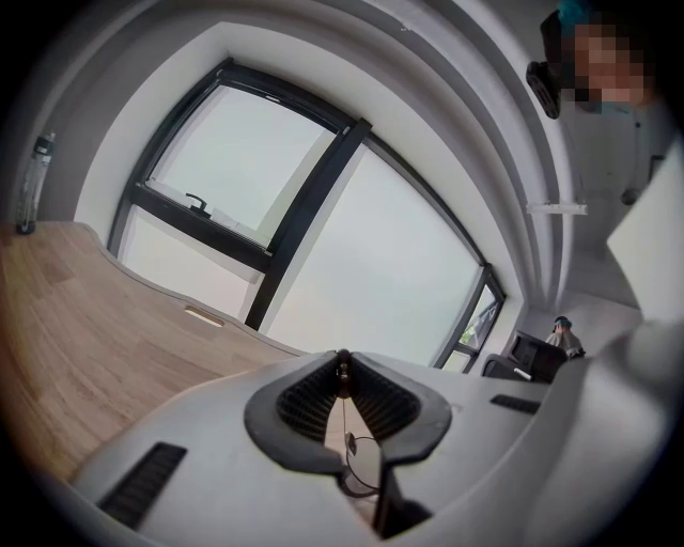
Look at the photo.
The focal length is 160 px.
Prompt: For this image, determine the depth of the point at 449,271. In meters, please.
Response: ~1.202 m.

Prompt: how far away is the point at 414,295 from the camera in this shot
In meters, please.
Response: ~1.112 m.

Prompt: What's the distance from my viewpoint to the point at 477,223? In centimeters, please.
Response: ~95.5 cm.

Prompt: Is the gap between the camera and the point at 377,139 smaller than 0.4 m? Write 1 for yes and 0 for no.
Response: 0

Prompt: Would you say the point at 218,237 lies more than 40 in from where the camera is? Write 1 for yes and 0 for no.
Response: 0

